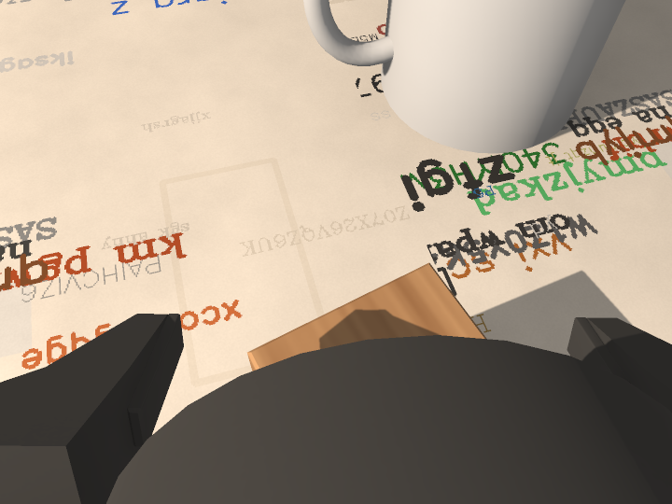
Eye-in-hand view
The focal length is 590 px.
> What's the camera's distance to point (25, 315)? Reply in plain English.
In this image, the depth of point (25, 315) is roughly 21.0 centimetres.
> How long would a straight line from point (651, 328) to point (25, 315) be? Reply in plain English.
Measured point to point, point (651, 328) and point (25, 315) are 22.3 centimetres apart.
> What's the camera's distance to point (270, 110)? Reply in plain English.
The camera's distance to point (270, 110) comes out to 26.7 centimetres.
